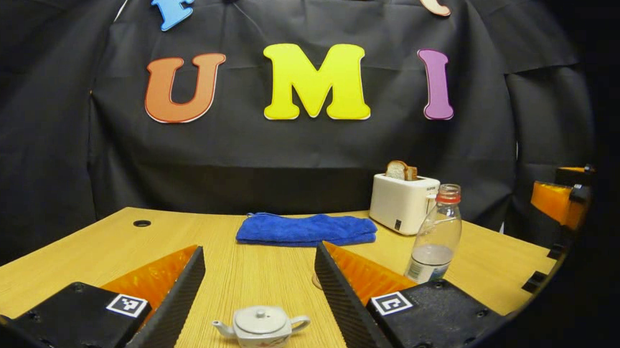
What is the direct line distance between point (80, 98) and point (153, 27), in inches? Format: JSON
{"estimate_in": 17.7}
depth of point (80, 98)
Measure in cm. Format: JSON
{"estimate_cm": 45.6}
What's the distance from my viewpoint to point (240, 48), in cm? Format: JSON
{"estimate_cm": 65.1}
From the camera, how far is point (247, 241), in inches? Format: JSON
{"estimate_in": 19.8}
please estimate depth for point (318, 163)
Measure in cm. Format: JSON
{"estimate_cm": 69.6}
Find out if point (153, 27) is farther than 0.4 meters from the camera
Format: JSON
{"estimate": true}
